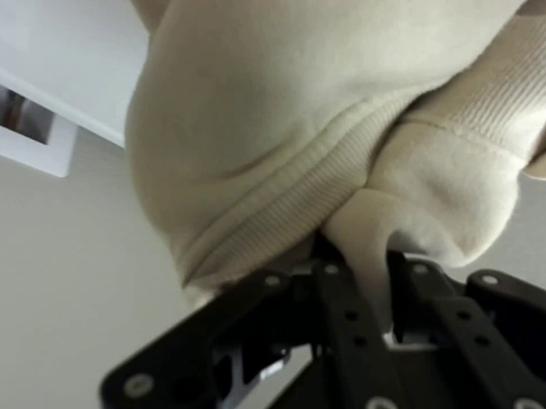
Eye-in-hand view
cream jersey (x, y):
(277, 108)
